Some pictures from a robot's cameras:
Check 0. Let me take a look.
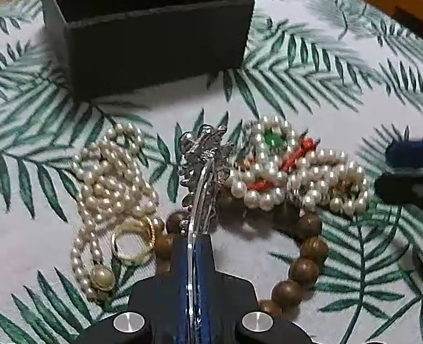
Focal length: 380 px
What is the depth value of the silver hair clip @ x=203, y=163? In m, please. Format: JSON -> {"estimate_m": 0.137}
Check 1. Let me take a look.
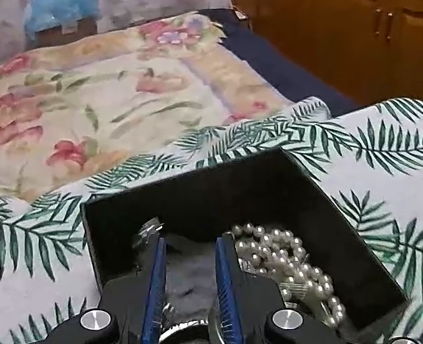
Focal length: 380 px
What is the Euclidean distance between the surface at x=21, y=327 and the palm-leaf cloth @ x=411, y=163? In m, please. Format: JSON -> {"estimate_m": 0.331}
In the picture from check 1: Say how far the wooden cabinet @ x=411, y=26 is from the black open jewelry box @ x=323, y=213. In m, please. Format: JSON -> {"estimate_m": 1.239}
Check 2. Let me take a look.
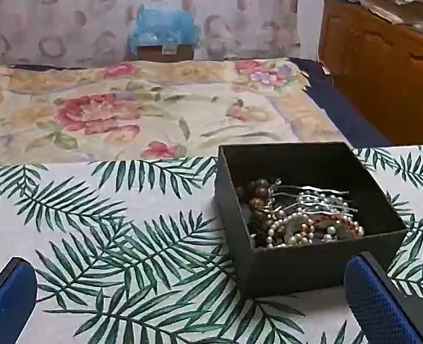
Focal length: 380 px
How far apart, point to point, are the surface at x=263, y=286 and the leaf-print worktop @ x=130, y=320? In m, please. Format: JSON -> {"estimate_m": 0.098}
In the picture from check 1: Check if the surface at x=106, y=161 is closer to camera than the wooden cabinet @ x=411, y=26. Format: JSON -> {"estimate": true}
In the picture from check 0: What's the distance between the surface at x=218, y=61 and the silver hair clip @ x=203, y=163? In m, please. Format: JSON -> {"estimate_m": 0.149}
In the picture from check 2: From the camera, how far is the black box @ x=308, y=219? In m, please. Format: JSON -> {"estimate_m": 0.326}
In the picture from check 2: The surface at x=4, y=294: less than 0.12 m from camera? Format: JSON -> {"estimate": true}
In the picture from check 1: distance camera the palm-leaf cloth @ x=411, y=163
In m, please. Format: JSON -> {"estimate_m": 0.312}
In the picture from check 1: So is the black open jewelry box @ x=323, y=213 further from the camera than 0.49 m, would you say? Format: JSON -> {"estimate": false}
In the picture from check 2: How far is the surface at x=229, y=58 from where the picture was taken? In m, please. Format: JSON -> {"estimate_m": 2.188}
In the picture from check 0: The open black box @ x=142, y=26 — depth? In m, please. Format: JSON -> {"estimate_m": 0.213}
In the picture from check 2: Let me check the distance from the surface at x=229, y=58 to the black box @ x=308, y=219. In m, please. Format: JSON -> {"estimate_m": 1.992}
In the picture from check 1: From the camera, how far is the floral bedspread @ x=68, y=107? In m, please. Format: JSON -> {"estimate_m": 0.945}
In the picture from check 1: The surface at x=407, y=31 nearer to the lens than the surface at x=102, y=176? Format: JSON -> {"estimate": false}
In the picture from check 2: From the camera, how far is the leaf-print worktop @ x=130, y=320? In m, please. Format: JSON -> {"estimate_m": 0.255}
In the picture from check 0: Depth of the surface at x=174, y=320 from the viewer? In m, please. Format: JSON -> {"estimate_m": 0.085}
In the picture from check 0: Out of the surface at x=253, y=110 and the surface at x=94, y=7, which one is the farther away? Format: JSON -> {"estimate": "surface at x=94, y=7"}
